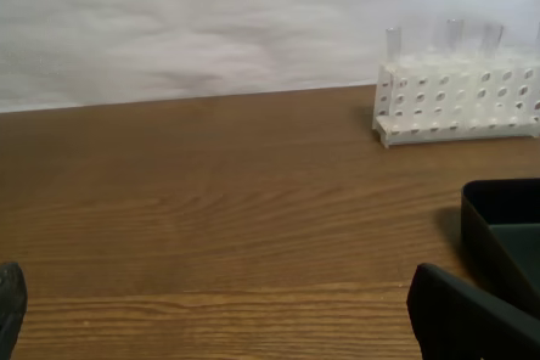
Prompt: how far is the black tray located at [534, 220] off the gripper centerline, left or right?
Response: Right: 26.5 cm

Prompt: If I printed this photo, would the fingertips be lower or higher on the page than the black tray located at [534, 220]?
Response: Lower

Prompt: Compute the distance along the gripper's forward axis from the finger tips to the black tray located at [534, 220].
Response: Roughly 20.3 cm

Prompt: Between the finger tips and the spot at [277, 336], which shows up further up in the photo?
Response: The finger tips

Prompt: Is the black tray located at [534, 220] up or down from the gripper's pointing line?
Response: Down

